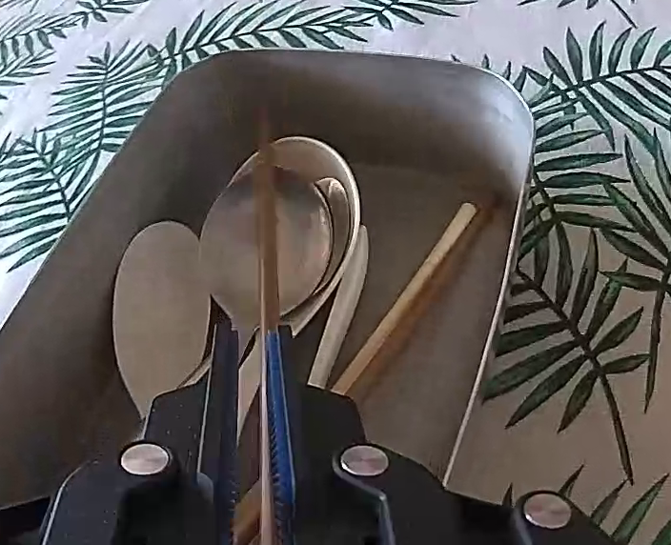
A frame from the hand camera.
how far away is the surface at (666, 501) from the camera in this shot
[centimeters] 13.7 cm.
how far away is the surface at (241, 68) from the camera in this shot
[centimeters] 18.9 cm.
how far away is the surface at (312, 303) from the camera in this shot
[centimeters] 17.4 cm.
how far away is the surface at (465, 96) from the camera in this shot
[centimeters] 16.8 cm.
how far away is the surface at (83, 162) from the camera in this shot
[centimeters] 25.3 cm.
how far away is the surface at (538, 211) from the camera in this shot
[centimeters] 19.6 cm.
